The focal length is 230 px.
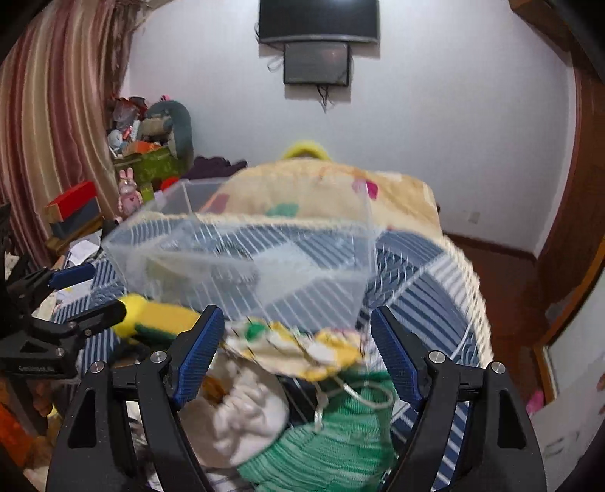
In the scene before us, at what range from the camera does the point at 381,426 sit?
3.62 inches

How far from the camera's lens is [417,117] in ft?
3.68

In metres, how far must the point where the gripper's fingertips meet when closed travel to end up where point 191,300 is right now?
0.12

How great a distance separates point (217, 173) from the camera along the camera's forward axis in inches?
31.52

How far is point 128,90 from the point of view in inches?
52.49

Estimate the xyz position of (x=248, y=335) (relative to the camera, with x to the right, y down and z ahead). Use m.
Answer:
(-0.024, 0.043, 0.112)

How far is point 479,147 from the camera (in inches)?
42.37

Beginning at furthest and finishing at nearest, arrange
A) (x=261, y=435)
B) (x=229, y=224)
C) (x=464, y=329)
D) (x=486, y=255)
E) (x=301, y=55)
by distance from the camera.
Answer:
(x=486, y=255) > (x=301, y=55) > (x=229, y=224) > (x=464, y=329) > (x=261, y=435)

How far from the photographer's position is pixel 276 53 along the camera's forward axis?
108.6 cm

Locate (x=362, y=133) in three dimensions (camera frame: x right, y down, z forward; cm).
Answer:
(41.6, -73.8, 128.7)

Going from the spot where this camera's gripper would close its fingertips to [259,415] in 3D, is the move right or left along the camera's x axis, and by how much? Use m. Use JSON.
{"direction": "left", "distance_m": 0.020}

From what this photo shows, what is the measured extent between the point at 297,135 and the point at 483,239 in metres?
1.62

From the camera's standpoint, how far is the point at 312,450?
0.09 metres

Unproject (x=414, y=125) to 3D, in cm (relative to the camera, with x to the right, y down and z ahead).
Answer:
(73.0, -77.8, 116.0)

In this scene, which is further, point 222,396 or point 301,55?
point 301,55

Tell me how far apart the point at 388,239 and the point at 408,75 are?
1.39m

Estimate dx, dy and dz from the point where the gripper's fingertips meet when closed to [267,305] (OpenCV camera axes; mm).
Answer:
(-23, 4, 44)

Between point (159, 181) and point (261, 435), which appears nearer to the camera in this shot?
point (261, 435)

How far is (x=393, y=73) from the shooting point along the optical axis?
1006mm

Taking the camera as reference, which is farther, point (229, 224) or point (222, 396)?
point (229, 224)

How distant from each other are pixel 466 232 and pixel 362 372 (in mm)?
1842

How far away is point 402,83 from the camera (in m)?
1.02

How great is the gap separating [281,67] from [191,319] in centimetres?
156.4

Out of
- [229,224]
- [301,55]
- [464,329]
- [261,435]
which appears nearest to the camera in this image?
[261,435]

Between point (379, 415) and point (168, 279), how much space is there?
190mm

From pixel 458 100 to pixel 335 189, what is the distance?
1.47 m

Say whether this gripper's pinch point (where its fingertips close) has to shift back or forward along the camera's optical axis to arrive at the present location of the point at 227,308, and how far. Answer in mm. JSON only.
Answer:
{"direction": "forward", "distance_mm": 60}
